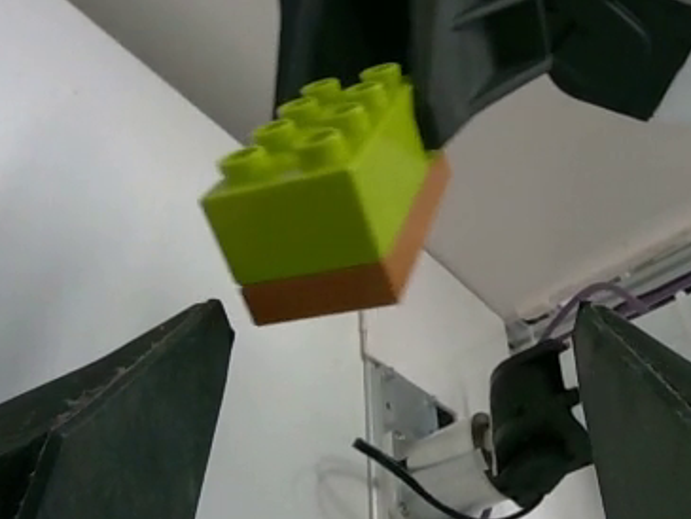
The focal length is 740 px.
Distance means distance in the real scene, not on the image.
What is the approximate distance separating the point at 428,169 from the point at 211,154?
44.7 cm

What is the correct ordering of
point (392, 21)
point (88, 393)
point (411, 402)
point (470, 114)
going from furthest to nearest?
point (411, 402) > point (392, 21) > point (470, 114) > point (88, 393)

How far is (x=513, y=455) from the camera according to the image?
19.54 inches

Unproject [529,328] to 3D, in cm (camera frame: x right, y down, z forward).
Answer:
(22.5, 8.4, 89.1)

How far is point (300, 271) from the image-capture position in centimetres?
14.4

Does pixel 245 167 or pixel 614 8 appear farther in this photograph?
pixel 614 8

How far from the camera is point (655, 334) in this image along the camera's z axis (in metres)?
0.452

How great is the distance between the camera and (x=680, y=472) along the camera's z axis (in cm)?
8.6

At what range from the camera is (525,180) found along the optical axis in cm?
74.5

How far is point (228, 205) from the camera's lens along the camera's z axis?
0.457ft

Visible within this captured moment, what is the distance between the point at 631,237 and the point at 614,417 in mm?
746

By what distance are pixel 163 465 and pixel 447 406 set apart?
59.2 centimetres

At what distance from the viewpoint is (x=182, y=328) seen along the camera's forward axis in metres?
0.135

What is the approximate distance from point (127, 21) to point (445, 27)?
1.608ft

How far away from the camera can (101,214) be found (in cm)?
47.0

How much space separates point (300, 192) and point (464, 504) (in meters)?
0.461

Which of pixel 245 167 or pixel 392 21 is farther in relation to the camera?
pixel 392 21

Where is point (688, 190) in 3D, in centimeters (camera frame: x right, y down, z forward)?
(36.8, -7.4, 75.8)

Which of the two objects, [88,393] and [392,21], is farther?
[392,21]

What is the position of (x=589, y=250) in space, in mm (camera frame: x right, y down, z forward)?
(279, -9, 822)

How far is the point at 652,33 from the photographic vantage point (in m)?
0.304

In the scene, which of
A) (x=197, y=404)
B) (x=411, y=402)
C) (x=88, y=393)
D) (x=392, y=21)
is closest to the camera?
(x=88, y=393)

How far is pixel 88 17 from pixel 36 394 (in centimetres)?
51.5
